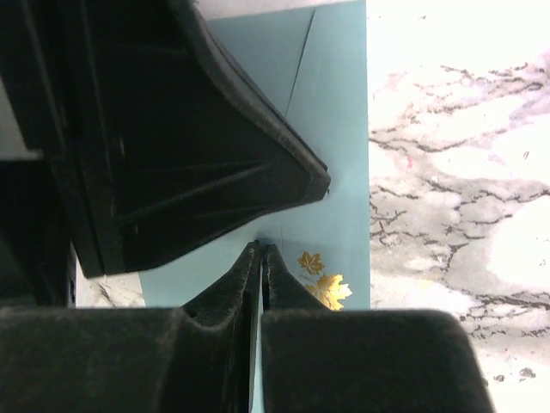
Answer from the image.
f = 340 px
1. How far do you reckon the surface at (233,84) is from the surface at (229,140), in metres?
Estimated: 0.020 metres.
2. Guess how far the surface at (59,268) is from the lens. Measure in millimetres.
The surface at (59,268) sits about 75 millimetres away.
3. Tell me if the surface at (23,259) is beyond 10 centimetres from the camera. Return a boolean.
False
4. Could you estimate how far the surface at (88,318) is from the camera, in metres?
0.033 metres, roughly.
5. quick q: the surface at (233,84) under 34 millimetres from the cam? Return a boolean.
False
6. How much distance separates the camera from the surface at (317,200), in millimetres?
It's about 135 millimetres away.
